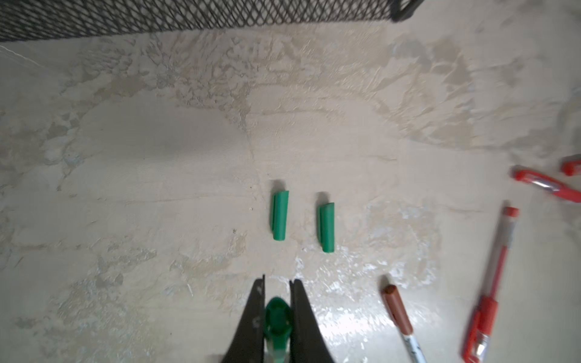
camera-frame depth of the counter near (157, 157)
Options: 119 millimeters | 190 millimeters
190 millimeters
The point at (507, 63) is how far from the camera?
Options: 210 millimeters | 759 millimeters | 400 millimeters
210 millimeters
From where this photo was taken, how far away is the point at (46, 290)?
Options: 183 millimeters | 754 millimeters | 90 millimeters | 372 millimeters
183 millimeters
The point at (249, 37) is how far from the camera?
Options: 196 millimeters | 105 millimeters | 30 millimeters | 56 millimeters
196 millimeters
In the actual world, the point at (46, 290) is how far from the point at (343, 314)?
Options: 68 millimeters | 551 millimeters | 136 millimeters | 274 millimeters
274 millimeters
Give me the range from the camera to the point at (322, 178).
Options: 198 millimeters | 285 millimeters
198 millimeters
